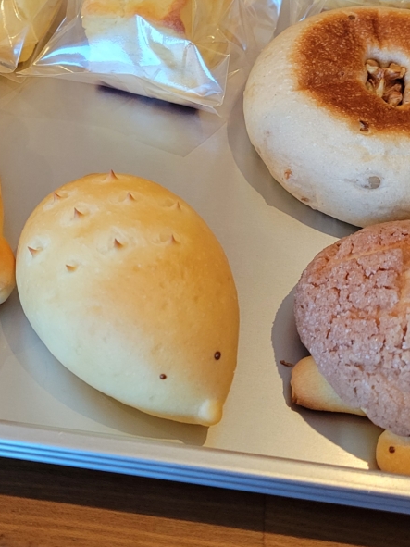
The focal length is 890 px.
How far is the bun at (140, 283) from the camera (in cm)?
24.2
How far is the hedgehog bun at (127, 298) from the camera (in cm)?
24.2
